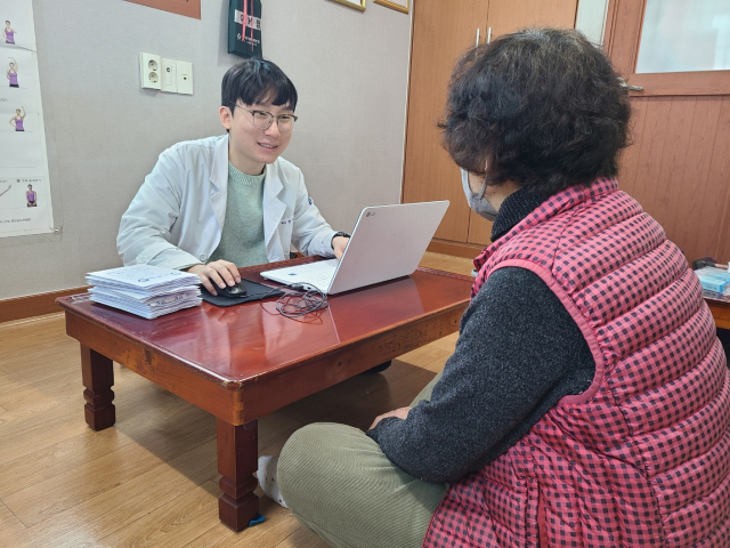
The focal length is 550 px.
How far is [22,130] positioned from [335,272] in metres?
1.58

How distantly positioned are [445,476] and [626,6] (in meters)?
3.27

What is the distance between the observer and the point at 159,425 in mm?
1488

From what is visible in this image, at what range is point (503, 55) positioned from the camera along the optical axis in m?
0.72

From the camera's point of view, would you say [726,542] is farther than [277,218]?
No

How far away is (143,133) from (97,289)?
4.76 ft

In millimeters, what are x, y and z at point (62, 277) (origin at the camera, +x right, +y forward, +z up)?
(-1315, 2377, -17)

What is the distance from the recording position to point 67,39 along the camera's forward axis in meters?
2.20

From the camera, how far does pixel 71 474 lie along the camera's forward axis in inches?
49.4

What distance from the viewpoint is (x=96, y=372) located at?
1387 mm

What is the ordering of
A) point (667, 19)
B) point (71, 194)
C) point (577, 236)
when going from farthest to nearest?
point (667, 19) > point (71, 194) > point (577, 236)

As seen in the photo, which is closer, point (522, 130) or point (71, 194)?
point (522, 130)

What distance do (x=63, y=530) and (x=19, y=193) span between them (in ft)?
5.17

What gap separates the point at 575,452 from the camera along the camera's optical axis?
655 mm

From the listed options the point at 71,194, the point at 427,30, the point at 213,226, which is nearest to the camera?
the point at 213,226

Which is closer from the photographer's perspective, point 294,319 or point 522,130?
point 522,130

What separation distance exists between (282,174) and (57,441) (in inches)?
43.3

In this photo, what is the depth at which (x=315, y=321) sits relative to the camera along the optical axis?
1234mm

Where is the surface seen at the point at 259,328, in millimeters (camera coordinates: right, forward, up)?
(-226, 1171, -116)

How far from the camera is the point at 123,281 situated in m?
1.20

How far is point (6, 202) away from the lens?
214 centimetres

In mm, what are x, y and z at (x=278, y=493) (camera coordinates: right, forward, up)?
(-186, 1184, -475)

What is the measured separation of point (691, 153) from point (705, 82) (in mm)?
370
